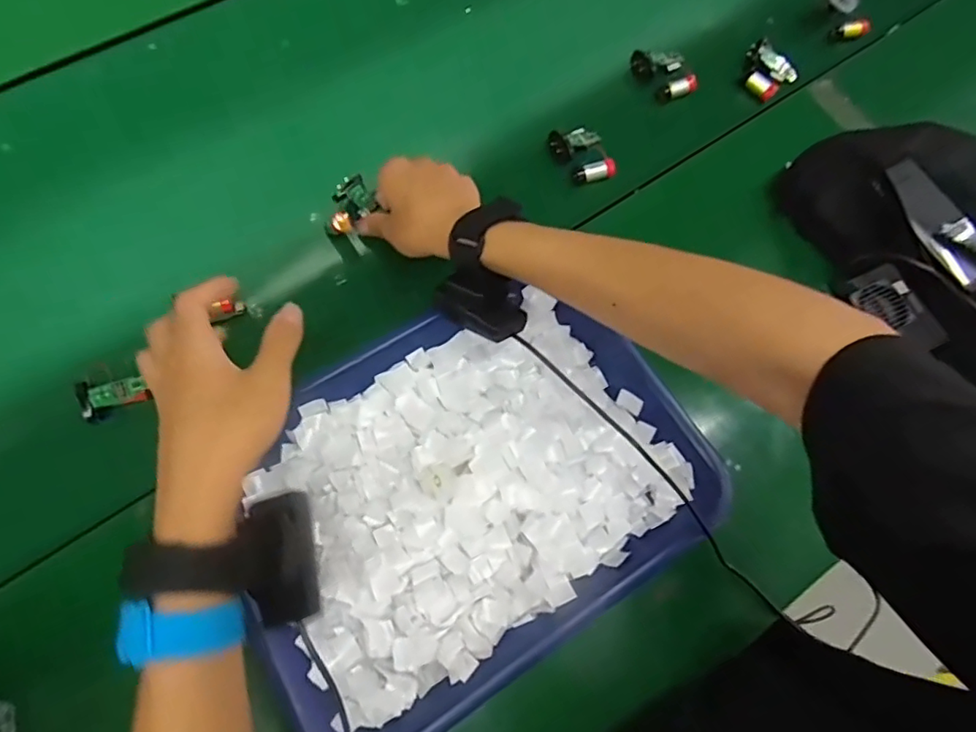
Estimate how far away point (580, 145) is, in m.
0.52
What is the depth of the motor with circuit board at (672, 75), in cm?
56.5
